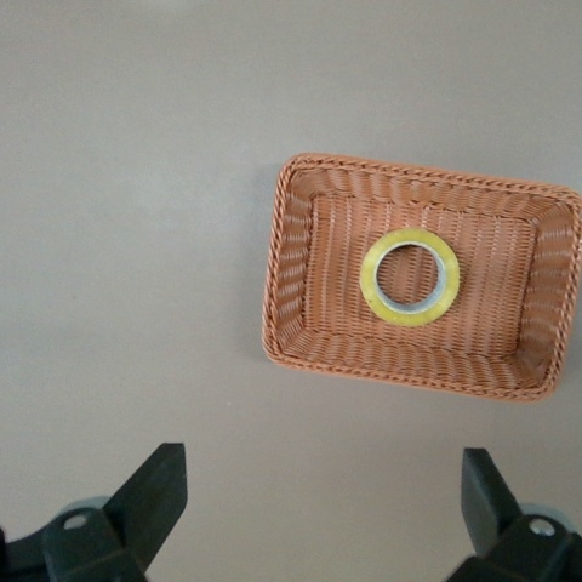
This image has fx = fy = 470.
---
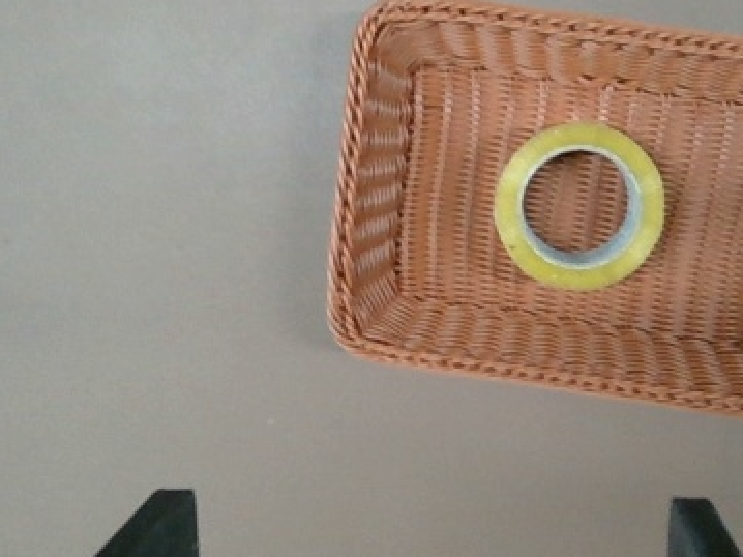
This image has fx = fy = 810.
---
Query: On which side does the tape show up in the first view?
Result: right
